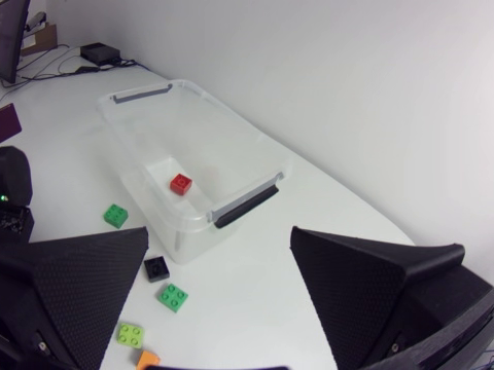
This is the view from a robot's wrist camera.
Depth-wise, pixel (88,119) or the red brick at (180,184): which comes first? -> The red brick at (180,184).
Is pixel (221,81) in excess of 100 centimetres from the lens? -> No.
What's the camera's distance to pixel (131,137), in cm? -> 40.0 centimetres.
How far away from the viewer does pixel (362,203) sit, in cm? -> 59.2 centimetres.
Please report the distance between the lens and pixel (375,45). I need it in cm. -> 40.9 centimetres.
